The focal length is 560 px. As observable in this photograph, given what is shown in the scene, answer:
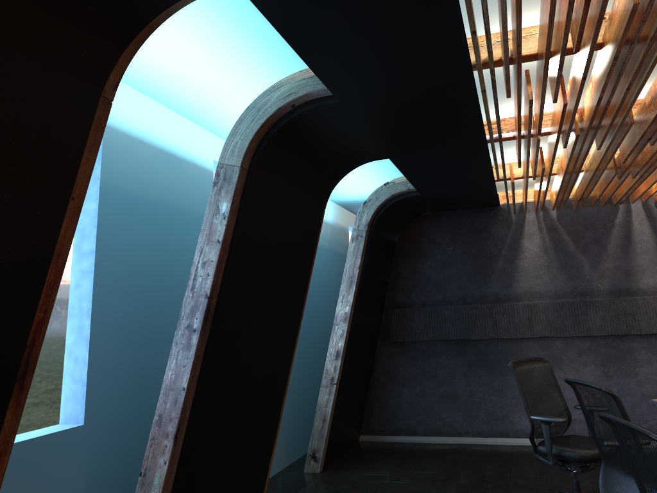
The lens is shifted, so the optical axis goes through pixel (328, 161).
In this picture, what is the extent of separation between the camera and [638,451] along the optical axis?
2.22 metres

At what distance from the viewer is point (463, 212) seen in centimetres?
807

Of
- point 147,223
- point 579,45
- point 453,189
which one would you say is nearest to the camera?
point 579,45

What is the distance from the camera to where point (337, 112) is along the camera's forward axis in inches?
154

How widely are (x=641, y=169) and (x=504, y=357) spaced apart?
3.30 meters

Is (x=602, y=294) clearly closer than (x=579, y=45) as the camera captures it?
No

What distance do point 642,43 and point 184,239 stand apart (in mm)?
3895

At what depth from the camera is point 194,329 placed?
11.6 feet

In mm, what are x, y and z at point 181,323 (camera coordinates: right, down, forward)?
(-935, 1027, 3572)

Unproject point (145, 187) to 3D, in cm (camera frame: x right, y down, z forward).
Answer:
(-151, 21, 465)

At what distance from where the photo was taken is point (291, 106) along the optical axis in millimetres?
3786

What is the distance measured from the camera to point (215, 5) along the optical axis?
3497 millimetres

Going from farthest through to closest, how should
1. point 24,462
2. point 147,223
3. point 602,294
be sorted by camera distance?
point 602,294 > point 147,223 > point 24,462

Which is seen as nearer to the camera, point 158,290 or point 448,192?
point 158,290

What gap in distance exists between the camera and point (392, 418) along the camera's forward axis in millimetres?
7703

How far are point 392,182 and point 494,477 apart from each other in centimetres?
330

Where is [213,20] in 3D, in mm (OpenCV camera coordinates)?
(-750, -924, 3666)

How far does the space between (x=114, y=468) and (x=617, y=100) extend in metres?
4.24

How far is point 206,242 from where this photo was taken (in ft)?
12.0

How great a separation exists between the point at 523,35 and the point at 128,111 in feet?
10.0

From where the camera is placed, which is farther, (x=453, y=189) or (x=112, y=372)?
(x=453, y=189)

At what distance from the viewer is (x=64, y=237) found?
2.39 m

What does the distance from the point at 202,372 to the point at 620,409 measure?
246 centimetres
